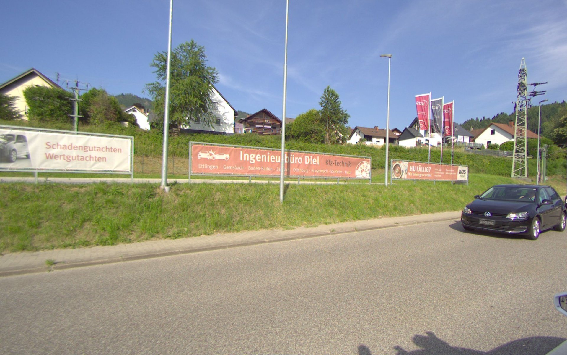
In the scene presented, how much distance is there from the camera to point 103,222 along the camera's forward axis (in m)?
6.51

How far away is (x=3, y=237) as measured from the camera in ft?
18.3

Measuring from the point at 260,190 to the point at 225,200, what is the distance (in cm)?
142

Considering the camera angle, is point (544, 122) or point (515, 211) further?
point (544, 122)

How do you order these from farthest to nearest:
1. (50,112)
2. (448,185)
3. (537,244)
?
(50,112) > (448,185) > (537,244)

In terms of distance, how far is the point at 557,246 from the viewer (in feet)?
22.1

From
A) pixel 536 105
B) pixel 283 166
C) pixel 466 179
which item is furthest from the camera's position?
pixel 536 105

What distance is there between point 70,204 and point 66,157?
1338 millimetres

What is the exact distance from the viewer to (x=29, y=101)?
38.0 m

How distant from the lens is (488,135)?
75.5 meters

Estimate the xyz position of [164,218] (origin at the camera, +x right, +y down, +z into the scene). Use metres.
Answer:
(-3.02, 0.93, 7.25)

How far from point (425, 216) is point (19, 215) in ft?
38.7

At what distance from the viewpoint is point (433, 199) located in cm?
1410

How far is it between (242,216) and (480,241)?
6.17m

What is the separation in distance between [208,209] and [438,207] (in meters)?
10.8

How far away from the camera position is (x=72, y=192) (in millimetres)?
6939

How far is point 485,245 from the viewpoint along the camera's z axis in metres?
6.72

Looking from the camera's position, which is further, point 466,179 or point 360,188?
point 466,179

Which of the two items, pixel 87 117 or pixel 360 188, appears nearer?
pixel 360 188

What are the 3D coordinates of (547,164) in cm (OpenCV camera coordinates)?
(5405, -304, 5990)

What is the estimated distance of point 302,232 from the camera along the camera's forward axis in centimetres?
773

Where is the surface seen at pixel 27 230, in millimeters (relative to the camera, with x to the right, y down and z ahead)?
(-5189, 991, 5852)

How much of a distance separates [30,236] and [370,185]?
37.6 feet
